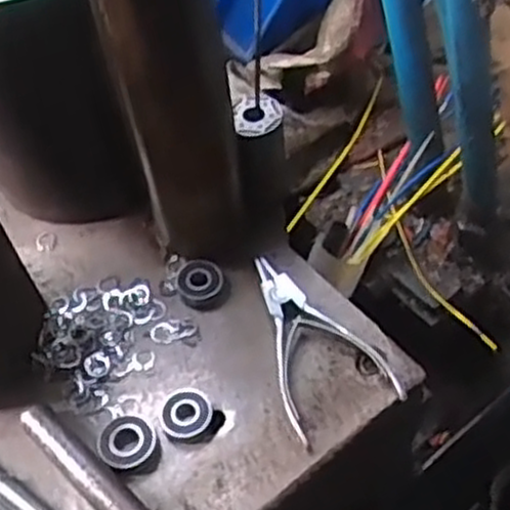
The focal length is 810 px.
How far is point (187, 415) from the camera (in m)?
0.477
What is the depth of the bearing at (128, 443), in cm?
47.5
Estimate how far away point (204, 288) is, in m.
0.531
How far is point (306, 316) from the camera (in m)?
0.503
